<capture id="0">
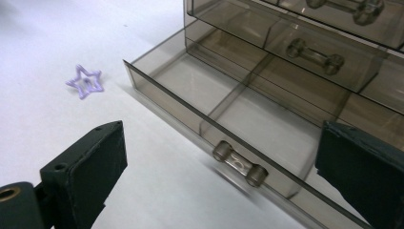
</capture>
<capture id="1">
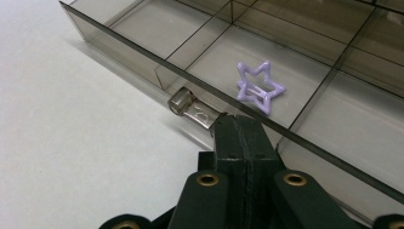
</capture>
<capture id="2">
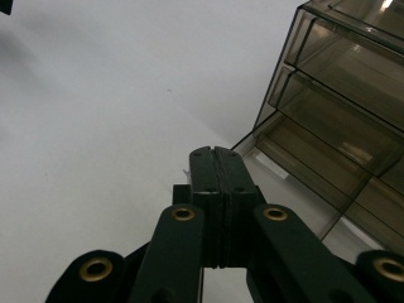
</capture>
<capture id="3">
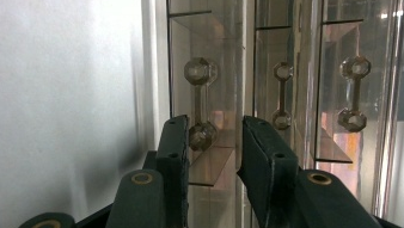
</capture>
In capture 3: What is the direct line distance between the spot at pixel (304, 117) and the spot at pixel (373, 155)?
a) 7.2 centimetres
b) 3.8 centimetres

b

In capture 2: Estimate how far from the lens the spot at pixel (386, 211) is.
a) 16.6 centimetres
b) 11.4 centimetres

a

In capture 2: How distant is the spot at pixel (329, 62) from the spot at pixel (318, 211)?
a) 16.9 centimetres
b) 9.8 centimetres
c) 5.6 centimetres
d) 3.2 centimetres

b

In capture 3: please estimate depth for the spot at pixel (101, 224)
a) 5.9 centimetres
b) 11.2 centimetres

a

